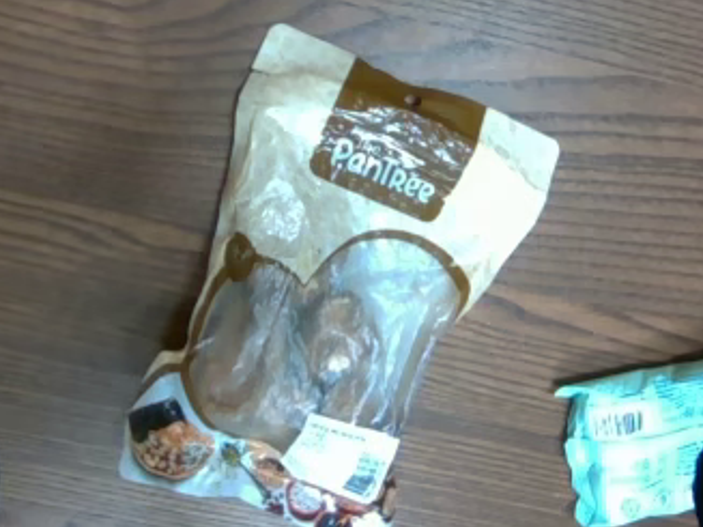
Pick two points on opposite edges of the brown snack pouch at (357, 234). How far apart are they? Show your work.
Actual span: about 21.5 cm
Opposite edges: (249, 502), (416, 89)
Span in pixels = sqrt((416 - 249)^2 + (502 - 89)^2) = 445 px
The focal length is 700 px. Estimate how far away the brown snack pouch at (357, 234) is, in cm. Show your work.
Distance = focal length * actual span / span in pixels = 700 * 21.5 / 445 = 33.8 cm
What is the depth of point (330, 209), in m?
0.329
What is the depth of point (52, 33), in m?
0.333
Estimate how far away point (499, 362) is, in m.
0.366
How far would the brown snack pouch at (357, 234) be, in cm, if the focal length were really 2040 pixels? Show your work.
Distance = focal length * actual span / span in pixels = 2040 * 21.5 / 445 = 98.6 cm
